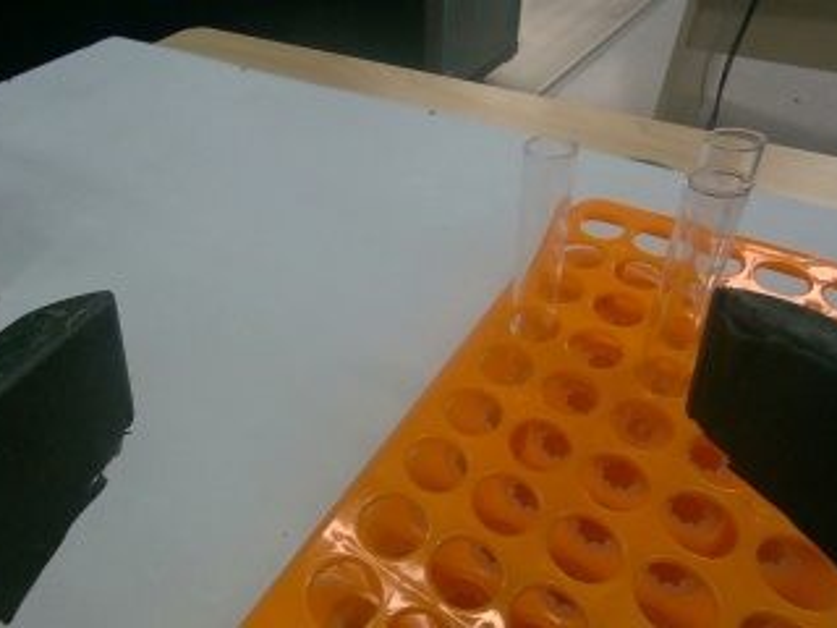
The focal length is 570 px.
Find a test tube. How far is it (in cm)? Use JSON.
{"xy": [547, 150], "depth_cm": 16.2}
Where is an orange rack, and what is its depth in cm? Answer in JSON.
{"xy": [547, 506], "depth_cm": 15.6}
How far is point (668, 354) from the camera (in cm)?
18.9
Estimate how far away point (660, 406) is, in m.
0.176
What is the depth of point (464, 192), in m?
0.352
